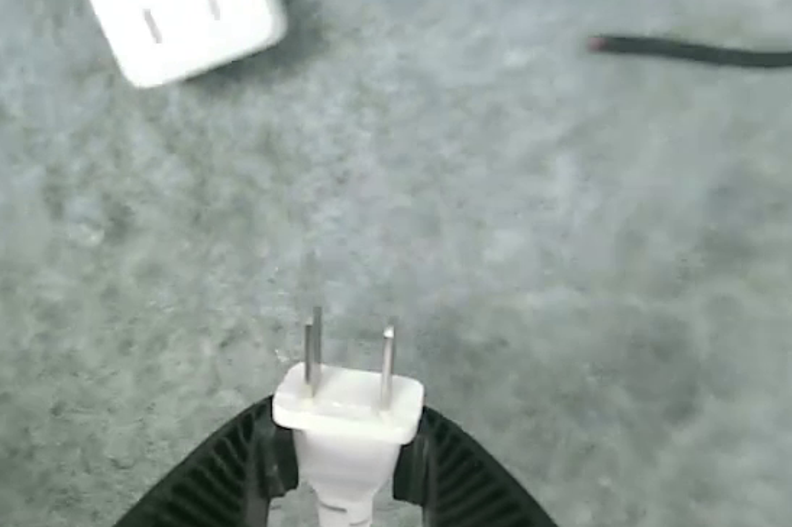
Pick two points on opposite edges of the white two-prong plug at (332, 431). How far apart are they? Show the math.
Actual span ≈ 2.5 cm
Edges: (272, 407), (397, 457)
Span in pixels = √((397 - 272)² + (457 - 407)²) = 135 px
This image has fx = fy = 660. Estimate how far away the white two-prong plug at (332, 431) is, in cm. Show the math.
Distance from the camera = focal length × actual span / span in pixels = 660 × 2.5 / 135 = 12.2 cm
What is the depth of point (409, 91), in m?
0.154
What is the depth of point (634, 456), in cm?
20.4
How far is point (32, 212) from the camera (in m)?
0.160
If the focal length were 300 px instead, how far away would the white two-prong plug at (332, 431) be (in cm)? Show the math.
Distance from the camera = focal length × actual span / span in pixels = 300 × 2.5 / 135 = 5.6 cm
